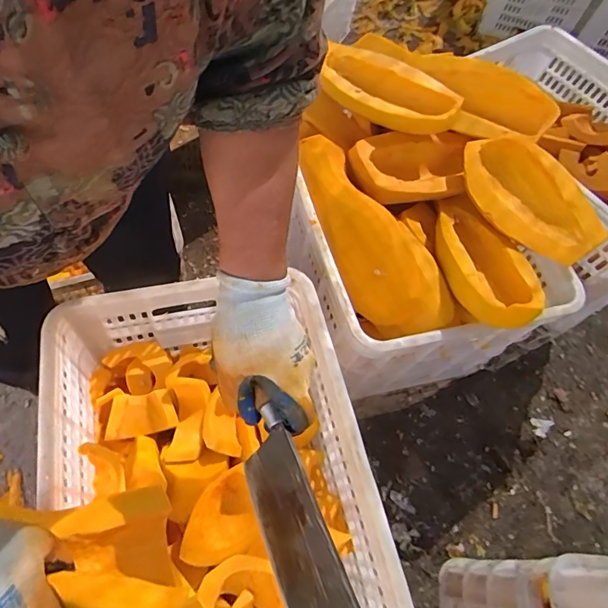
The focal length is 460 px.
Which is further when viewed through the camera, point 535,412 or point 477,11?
point 477,11

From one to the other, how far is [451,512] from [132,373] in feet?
2.60

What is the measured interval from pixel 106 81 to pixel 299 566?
1.153 feet

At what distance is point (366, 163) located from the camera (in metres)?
0.73

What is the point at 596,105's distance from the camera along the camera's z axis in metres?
1.01

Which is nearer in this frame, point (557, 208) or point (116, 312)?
point (116, 312)

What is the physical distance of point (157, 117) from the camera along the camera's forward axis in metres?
0.26

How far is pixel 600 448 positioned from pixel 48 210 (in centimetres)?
133.4

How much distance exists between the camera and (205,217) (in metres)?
1.32

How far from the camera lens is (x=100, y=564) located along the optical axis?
1.517ft

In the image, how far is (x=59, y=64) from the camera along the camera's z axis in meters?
0.19

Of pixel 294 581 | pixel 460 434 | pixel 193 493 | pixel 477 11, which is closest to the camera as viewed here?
pixel 294 581

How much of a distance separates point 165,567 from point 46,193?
441mm

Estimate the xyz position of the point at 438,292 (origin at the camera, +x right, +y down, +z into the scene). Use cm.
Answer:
(17.9, -1.9, 65.6)

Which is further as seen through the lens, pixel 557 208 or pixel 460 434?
pixel 460 434

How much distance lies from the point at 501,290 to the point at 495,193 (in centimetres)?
16.3

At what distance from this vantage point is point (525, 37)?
1042 mm

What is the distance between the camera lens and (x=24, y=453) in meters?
1.00

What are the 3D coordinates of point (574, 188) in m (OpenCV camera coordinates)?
(0.385, -0.170, 0.702)

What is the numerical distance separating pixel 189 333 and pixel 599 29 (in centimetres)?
185.0

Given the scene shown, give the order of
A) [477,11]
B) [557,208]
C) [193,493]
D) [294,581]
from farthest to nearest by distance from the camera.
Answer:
[477,11]
[557,208]
[193,493]
[294,581]

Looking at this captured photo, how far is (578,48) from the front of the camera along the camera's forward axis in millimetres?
981

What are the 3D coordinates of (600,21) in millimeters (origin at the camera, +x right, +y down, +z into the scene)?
(1024, -991, 1651)
